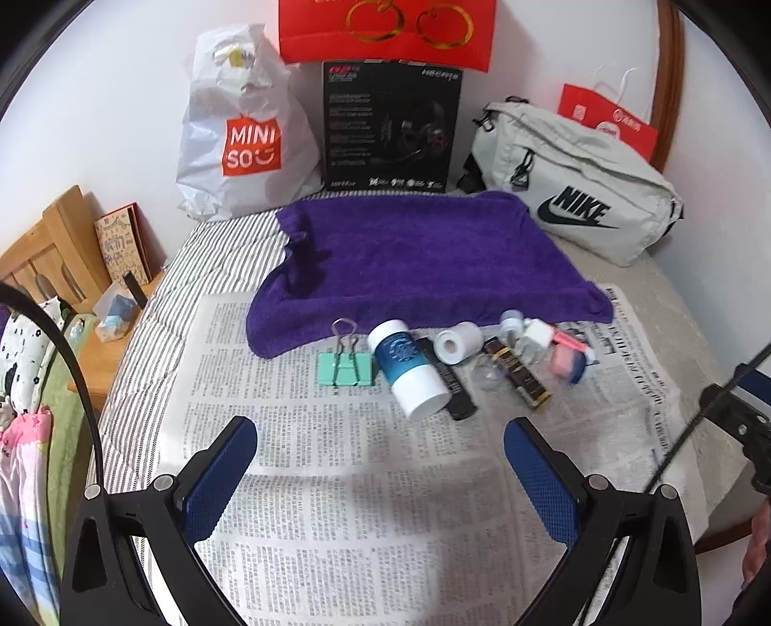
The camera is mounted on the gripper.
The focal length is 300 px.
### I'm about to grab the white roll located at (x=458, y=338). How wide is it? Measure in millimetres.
28 mm

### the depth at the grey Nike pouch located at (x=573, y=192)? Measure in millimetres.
342 mm

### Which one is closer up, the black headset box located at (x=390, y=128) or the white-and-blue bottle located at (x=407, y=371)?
the white-and-blue bottle

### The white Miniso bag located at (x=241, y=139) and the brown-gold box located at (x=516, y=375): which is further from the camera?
the white Miniso bag

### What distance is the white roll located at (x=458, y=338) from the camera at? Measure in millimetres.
232 mm

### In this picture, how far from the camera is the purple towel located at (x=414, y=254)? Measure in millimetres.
341 mm

